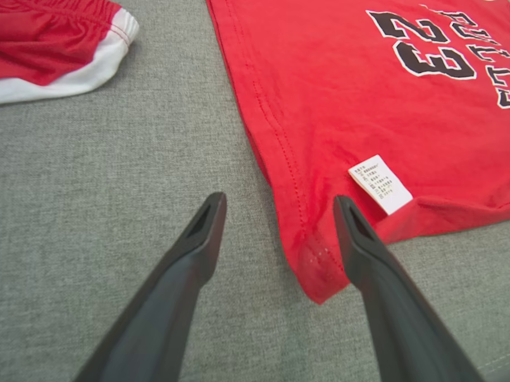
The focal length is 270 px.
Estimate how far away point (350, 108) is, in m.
0.170
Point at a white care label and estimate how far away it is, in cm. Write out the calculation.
Location: (380, 184)
Edge pixels: (362, 162), (399, 207)
Size in pixels = sqrt((399 - 362)^2 + (207 - 162)^2) = 58 px
Actual size ≈ 2.9 cm
Distance from the camera = focal length * actual size / size in pixels = 270 * 2.9 / 58 = 13.5 cm
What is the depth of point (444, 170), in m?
0.164
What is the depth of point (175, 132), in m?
0.141
